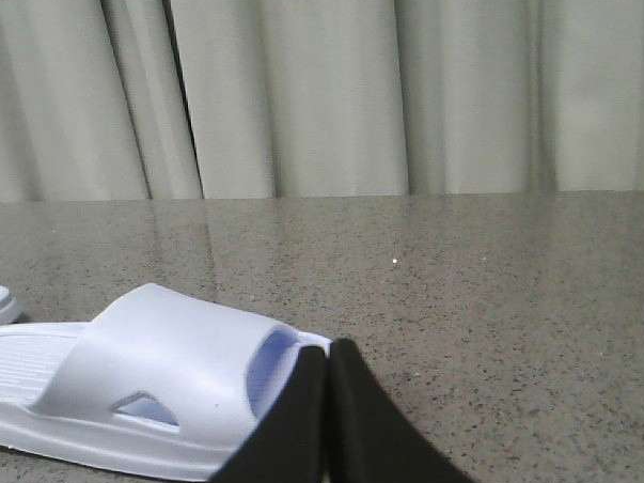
State the lateral offset of the slipper located at <155, 388> with respect to the gripper tips. Report lengths in centimeters.
Answer:
Probably 7.5 centimetres left.
Tell me whether the slipper located at <155, 388> is above or below the gripper axis in the wrist view, and how far. Report lengths in centimeters.
Answer:
Around 7.0 centimetres down, I think.
How far is it, along the gripper's heading, from the fingertips to the slipper located at <155, 388> in centimeters?
Answer:
The slipper located at <155, 388> is 9.3 centimetres ahead.
